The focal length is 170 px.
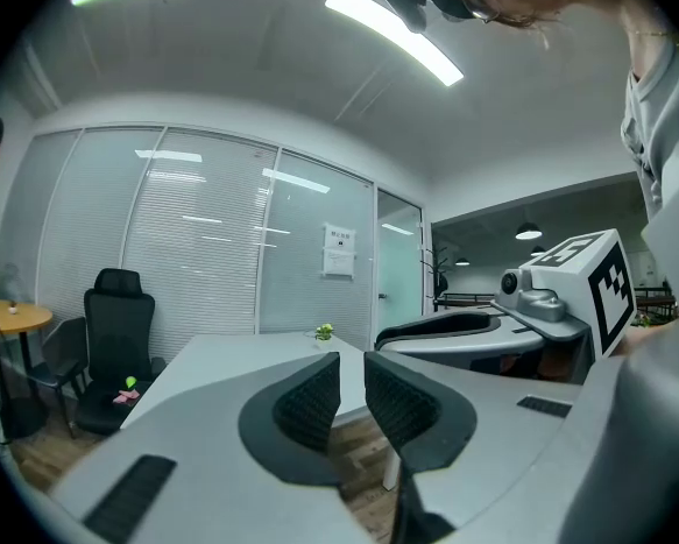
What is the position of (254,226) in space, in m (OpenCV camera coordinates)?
(-0.664, -0.350, 1.282)

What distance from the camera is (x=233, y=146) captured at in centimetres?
119.0

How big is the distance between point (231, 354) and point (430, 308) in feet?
7.376

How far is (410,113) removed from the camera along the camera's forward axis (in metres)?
1.862

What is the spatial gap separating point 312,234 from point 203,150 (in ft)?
3.907

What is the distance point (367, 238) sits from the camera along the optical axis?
5.795 feet

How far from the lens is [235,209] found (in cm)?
121.5

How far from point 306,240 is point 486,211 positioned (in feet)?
7.023

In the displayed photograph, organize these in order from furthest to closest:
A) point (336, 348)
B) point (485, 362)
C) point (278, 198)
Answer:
point (278, 198), point (336, 348), point (485, 362)

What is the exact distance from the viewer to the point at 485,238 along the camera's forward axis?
277.0 centimetres

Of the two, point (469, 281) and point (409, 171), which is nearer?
point (409, 171)

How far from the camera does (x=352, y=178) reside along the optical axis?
5.679 ft

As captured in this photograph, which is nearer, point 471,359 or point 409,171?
point 471,359

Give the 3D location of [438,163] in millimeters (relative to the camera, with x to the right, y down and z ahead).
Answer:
(1536, -1711, 2246)

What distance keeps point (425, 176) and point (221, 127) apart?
2721mm

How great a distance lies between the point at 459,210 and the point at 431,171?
897 millimetres

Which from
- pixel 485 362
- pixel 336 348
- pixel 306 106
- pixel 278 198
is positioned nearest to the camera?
pixel 485 362

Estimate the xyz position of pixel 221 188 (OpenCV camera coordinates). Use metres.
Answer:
(-0.923, -0.645, 1.160)

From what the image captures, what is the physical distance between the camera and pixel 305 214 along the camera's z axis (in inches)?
58.23

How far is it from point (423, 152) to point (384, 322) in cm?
277.9

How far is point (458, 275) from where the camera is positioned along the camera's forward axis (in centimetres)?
329.2

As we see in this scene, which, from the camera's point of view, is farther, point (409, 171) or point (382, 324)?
point (409, 171)

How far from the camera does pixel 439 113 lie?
1.811 m
